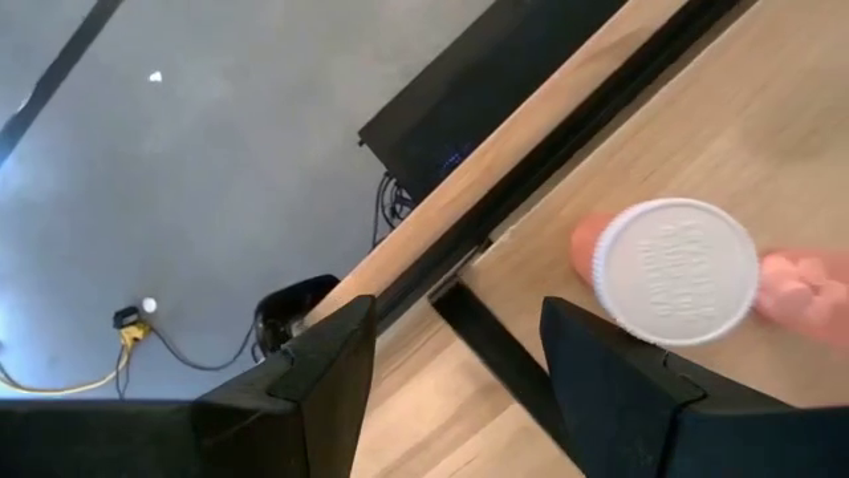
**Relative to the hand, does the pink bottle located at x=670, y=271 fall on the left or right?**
Right for the pink bottle located at x=670, y=271.

